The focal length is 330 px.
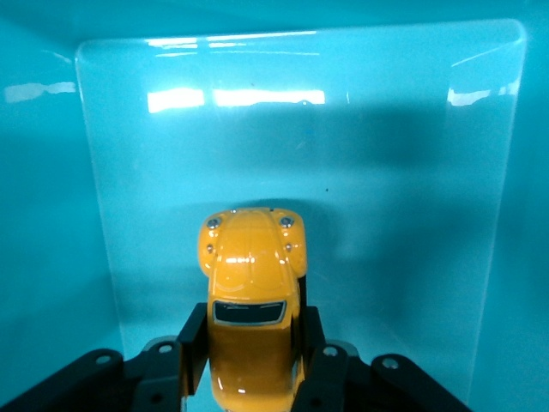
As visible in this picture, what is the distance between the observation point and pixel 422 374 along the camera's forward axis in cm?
10.3

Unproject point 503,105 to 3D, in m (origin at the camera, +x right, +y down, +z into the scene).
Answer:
(0.110, -0.051, 0.161)

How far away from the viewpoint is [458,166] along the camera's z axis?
171 mm

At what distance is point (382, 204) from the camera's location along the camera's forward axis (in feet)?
0.593

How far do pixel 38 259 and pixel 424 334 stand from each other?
0.699ft

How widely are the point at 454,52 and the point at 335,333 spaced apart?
16.6cm

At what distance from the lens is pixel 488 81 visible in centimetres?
15.8

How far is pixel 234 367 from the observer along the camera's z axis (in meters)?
0.131

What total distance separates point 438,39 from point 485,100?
3.7 centimetres

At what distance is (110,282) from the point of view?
20.6 centimetres

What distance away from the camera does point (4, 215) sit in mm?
142

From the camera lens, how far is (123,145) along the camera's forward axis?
7.29 inches

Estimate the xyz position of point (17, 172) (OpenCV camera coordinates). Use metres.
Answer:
(-0.116, -0.016, 0.147)

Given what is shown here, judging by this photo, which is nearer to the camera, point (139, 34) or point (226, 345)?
point (226, 345)

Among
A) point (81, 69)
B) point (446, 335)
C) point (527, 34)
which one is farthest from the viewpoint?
point (446, 335)

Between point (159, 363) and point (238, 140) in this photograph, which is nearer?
point (159, 363)

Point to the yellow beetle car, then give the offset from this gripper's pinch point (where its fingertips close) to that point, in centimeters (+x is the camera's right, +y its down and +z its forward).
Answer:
(251, 275), offset (0.0, -3.6, -2.9)

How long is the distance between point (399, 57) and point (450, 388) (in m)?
0.198
